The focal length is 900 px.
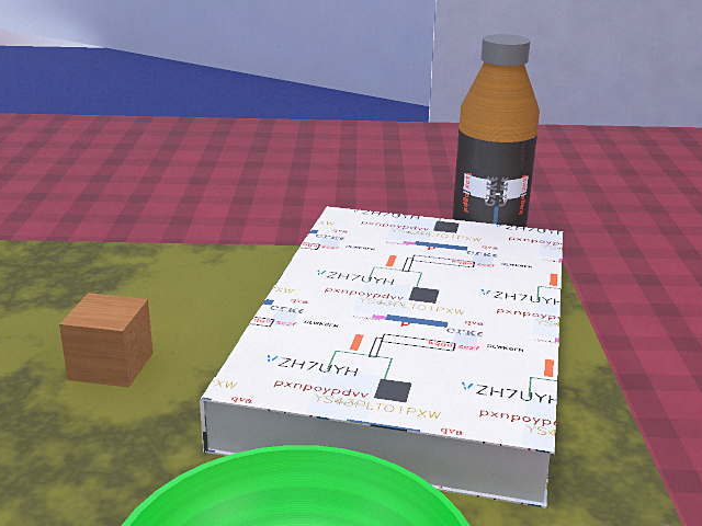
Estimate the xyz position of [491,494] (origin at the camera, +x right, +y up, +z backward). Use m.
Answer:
(0.063, -0.104, -0.401)

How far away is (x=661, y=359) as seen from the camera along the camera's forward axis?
0.51 meters

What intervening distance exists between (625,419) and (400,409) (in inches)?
5.00

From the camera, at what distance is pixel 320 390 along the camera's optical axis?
0.42m

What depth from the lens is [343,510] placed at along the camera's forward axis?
372mm

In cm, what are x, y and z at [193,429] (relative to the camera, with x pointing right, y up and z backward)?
(-7.8, -8.2, -44.2)

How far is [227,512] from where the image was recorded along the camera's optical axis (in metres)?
0.37

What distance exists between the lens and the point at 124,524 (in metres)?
0.34

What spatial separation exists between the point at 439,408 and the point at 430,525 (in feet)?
0.22

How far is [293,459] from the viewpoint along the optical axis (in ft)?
1.24

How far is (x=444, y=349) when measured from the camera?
0.45 m

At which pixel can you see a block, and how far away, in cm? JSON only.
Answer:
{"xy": [106, 340], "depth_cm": 46.2}

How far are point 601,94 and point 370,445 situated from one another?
8.372 feet

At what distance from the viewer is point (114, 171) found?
75.7 cm

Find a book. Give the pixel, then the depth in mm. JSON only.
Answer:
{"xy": [405, 353], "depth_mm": 449}

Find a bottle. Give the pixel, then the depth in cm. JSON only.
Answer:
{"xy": [497, 137], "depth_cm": 56.9}

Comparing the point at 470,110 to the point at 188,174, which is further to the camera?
the point at 188,174

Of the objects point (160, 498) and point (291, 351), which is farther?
point (291, 351)

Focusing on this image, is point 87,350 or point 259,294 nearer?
point 87,350

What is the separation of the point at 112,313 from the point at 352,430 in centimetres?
15.3
